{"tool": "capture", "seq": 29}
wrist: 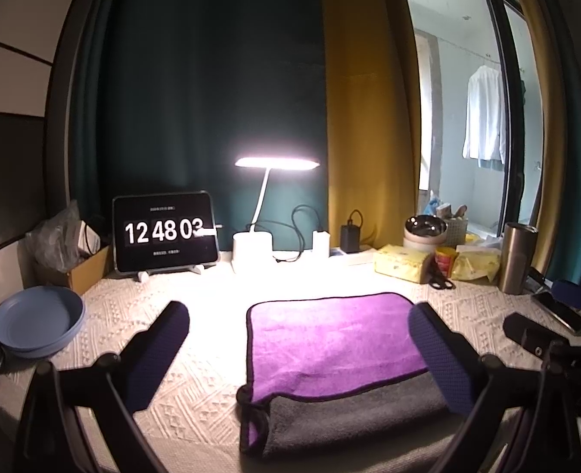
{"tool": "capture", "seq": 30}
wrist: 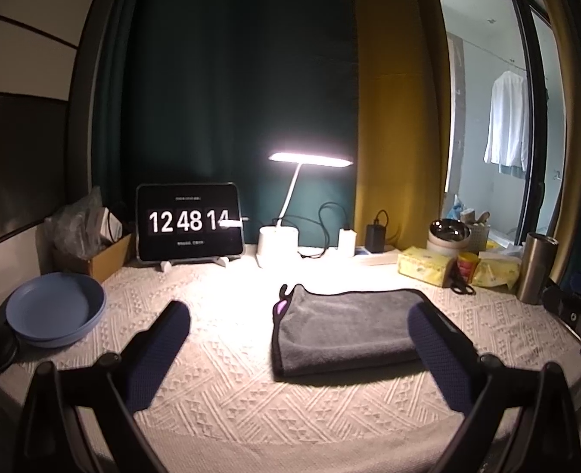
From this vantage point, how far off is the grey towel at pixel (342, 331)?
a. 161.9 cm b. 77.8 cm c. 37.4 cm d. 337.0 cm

c

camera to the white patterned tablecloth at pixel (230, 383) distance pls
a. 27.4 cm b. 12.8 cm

a

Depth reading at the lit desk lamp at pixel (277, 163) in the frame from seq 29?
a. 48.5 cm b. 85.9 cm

a

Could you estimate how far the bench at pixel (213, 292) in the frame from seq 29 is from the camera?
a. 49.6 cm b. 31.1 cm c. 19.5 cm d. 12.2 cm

a

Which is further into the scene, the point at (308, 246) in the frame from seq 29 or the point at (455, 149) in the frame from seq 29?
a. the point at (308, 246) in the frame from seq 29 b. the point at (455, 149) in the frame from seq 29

b

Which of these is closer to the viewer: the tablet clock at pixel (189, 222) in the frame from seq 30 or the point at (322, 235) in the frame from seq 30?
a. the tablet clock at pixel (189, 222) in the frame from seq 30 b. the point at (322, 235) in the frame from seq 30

a

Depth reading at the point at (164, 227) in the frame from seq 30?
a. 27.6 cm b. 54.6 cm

b

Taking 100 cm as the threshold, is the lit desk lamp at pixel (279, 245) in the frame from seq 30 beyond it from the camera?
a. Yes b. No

b

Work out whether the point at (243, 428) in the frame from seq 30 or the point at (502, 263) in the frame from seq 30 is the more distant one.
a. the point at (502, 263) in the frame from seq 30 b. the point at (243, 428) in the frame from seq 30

a

